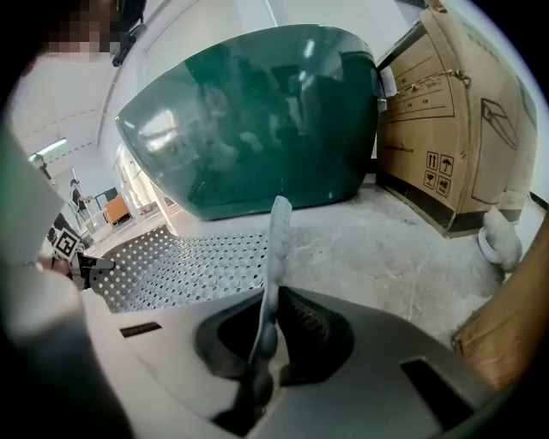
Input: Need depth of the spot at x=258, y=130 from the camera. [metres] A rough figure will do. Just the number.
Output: 0.29
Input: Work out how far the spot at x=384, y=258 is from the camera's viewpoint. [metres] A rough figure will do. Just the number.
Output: 0.20
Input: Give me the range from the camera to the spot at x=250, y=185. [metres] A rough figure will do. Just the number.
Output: 0.40
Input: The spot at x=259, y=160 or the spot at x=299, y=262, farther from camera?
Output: spot at x=259, y=160
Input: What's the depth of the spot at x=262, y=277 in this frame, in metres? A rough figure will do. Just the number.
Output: 0.23
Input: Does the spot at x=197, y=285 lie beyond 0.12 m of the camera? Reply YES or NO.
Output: YES
